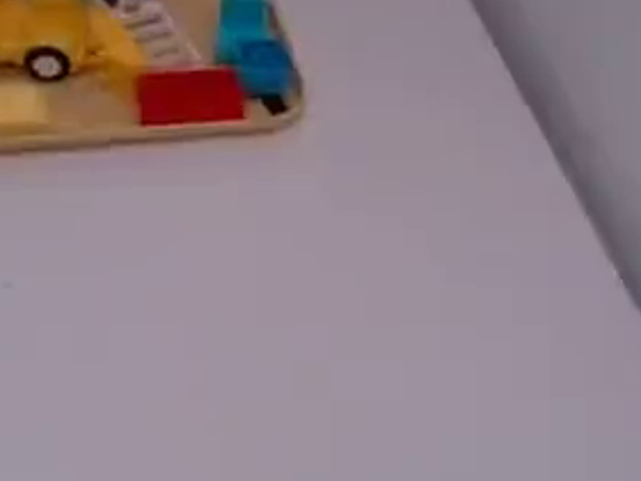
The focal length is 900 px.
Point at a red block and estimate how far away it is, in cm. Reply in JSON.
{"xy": [202, 95], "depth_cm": 55.6}
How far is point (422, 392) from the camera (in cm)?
46.2
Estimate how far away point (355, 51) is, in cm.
62.7
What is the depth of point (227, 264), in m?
0.502
